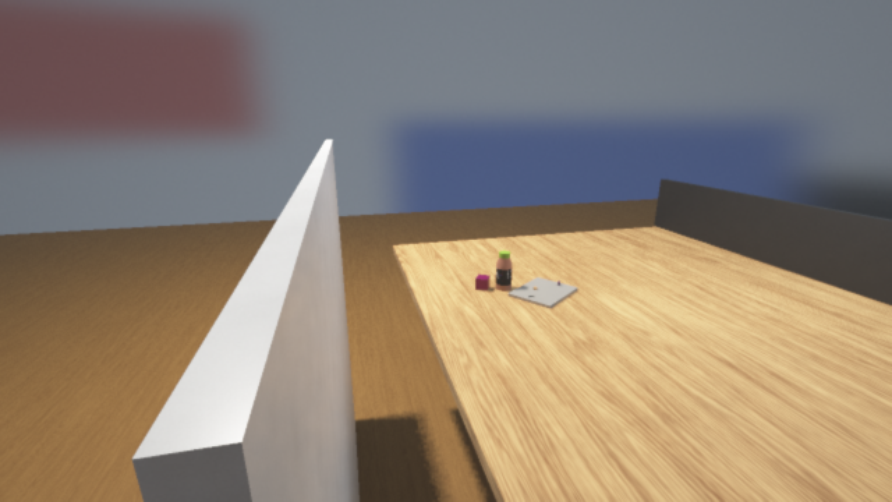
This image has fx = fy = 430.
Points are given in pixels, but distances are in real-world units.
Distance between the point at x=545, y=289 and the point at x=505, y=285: 11 cm
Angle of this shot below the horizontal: 17°
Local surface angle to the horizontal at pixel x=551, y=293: 1°
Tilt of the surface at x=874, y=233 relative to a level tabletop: 90°
